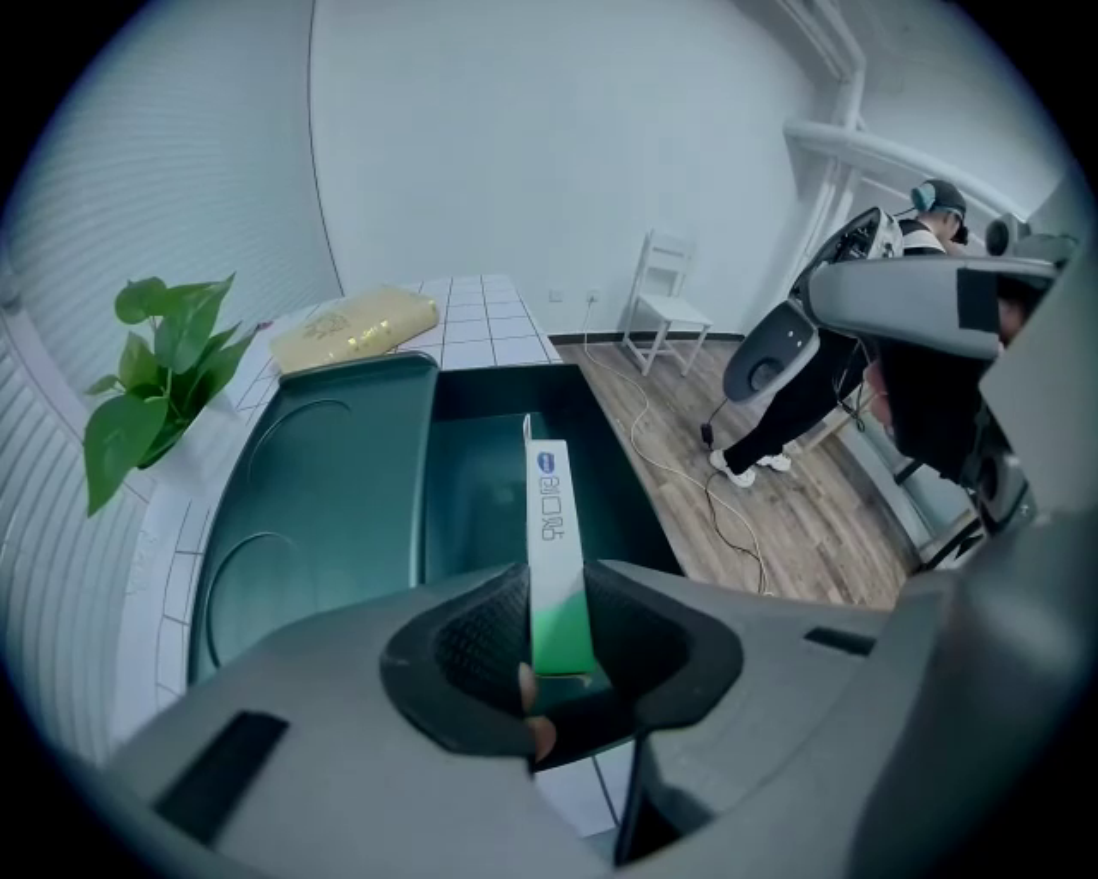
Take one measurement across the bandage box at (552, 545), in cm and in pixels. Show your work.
True size ~ 2.2 cm
Opposite edges: (527, 548), (580, 542)
Size in the image = sqrt((580 - 527)**2 + (548 - 542)**2) = 53 px
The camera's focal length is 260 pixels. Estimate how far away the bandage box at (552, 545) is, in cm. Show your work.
Distance = focal length * true size / size in the image = 260 * 2.2 / 53 = 10.8 cm
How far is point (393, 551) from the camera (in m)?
0.101
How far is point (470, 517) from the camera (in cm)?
18.4
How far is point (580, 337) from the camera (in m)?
1.934
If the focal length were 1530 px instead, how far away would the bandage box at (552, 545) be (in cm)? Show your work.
Distance = focal length * true size / size in the image = 1530 * 2.2 / 53 = 63.5 cm
